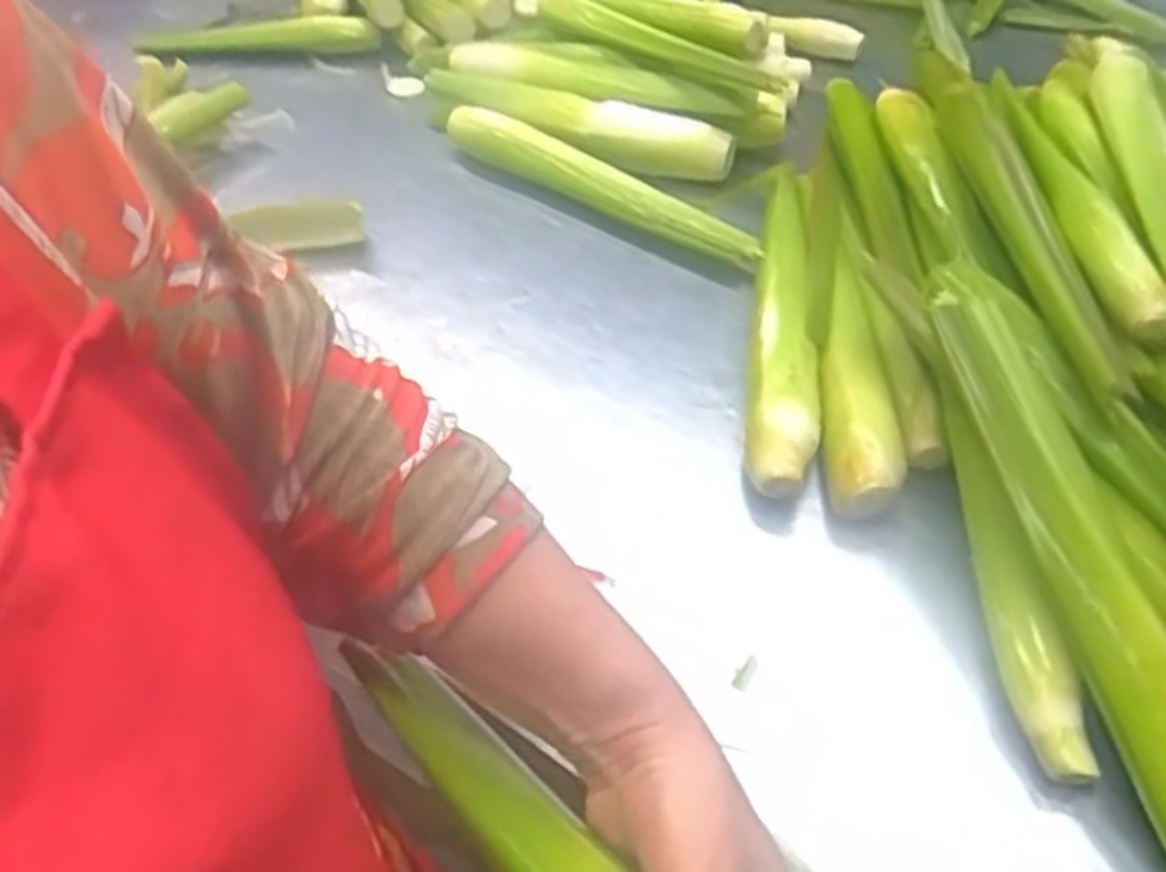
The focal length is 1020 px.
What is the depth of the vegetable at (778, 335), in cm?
68.5
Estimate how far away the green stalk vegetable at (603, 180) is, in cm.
79.5
